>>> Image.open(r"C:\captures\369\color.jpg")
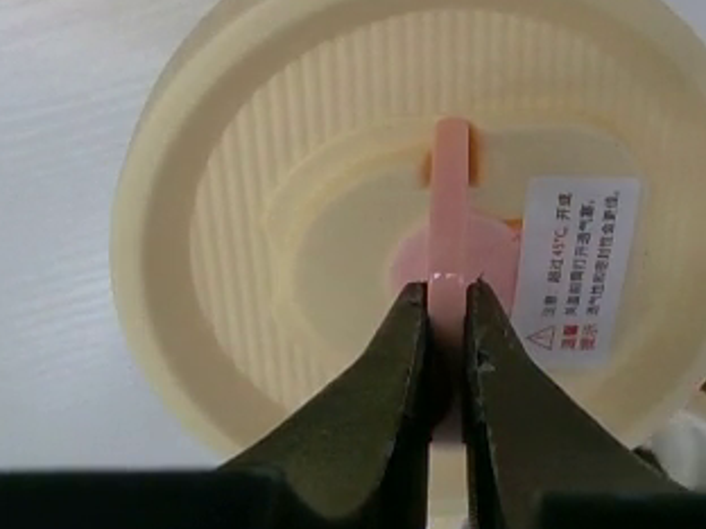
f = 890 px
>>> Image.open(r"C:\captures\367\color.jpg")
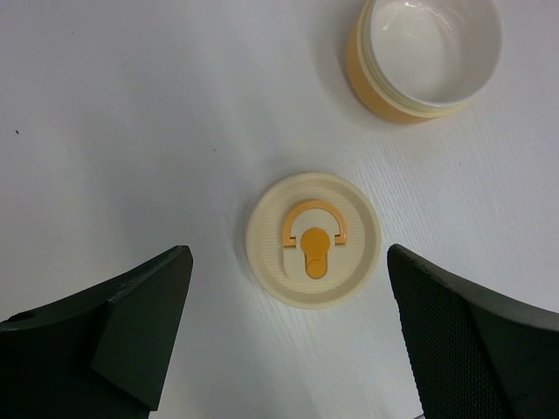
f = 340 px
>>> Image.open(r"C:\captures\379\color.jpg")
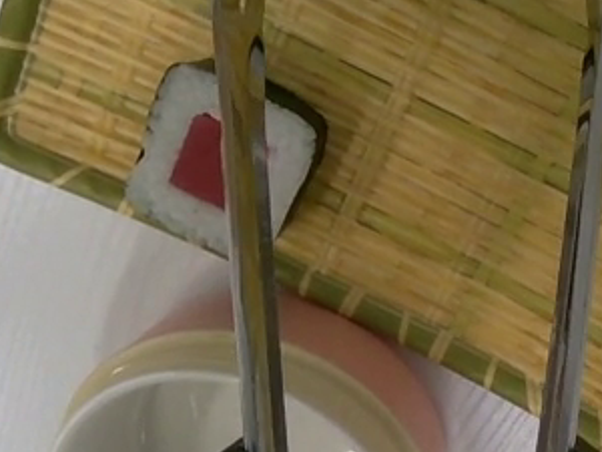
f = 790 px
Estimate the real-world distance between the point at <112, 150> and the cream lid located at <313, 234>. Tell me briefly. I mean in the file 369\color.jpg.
Estimated: 17 centimeters.
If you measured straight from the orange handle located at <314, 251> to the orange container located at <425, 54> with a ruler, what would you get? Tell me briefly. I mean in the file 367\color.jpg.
Looks like 20 centimeters.
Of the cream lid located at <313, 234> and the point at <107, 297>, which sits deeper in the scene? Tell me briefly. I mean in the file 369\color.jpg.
The point at <107, 297> is the farther one.
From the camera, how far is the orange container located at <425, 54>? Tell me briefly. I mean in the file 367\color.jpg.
Roughly 31 centimeters from the viewpoint.
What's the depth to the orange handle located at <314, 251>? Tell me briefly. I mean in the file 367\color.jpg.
That's 28 centimeters.
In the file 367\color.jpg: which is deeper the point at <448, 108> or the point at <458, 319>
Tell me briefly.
Farther: the point at <448, 108>
